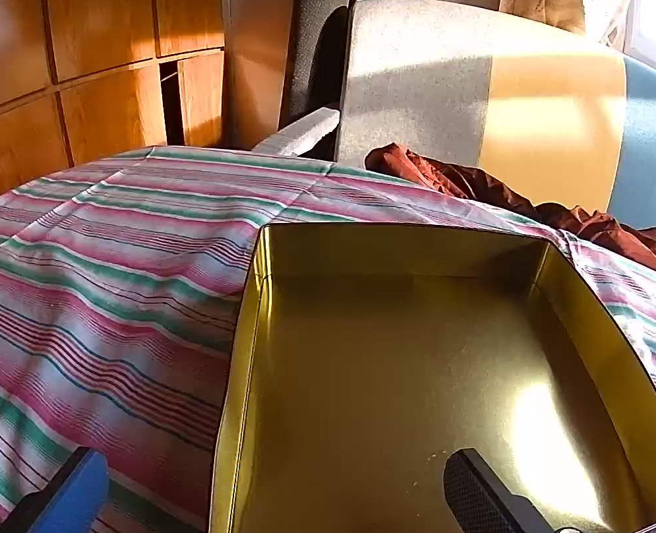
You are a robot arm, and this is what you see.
The z-distance from the camera to the spot at pixel (118, 223) is 45.1 centimeters.
The camera depth at the spot at pixel (399, 158) is 60.8 centimeters.
Of the spot at pixel (20, 459) and the spot at pixel (413, 305), the one in front from the camera's view is the spot at pixel (20, 459).
The depth of the spot at pixel (87, 499) is 7.8 centimeters.
Comparing the spot at pixel (456, 9) and the spot at pixel (417, 183), the more distant object is the spot at pixel (456, 9).
